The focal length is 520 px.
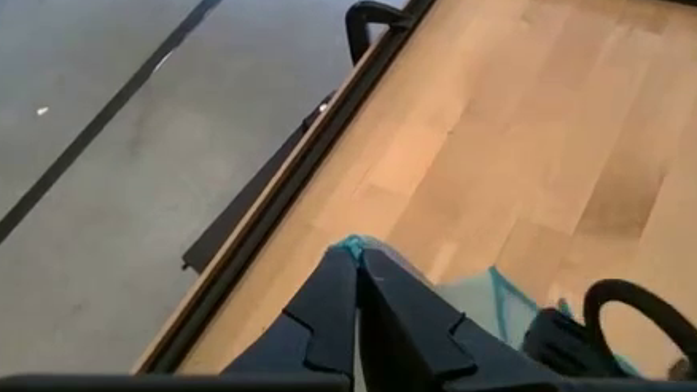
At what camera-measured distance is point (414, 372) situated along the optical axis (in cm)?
6.7

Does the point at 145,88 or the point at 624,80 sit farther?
the point at 145,88

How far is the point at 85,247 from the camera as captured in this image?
4.869 ft

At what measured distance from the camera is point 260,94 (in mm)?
1703

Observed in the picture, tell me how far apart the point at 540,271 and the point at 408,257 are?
0.362 feet

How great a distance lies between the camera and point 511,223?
0.471 m

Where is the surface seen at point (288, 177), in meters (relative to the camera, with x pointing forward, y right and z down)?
(0.517, -0.061, -0.018)

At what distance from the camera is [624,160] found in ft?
1.607

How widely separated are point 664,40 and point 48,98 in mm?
1966

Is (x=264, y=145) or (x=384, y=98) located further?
(x=264, y=145)

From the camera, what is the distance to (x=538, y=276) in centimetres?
44.4

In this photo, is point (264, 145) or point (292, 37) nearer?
point (264, 145)

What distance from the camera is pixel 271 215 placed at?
50.0 cm

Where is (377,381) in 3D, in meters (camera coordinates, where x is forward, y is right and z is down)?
(0.087, 0.005, 0.031)

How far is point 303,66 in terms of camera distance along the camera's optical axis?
1747 mm

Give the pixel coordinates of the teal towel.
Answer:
(352, 247)

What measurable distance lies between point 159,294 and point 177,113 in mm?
651

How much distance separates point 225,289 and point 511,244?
26.0 centimetres
